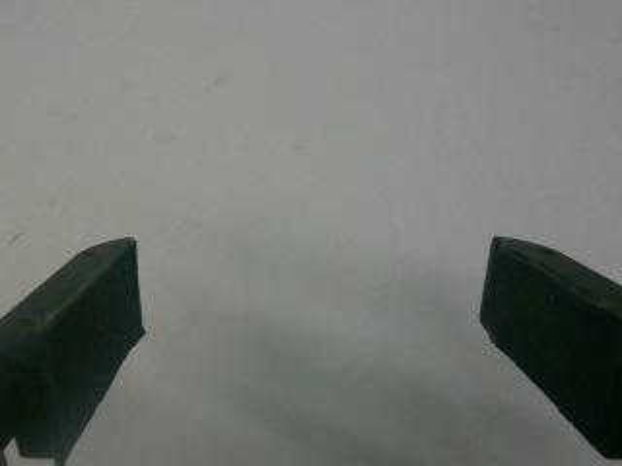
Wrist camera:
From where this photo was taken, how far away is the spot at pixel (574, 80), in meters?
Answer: 0.207 meters
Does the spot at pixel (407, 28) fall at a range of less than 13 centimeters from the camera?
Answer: no
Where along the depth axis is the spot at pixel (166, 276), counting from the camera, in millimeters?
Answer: 143 millimeters
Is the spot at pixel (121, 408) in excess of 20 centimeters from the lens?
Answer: no
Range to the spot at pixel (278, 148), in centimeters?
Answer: 18.0 centimeters
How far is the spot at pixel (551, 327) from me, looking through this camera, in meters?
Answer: 0.083 meters
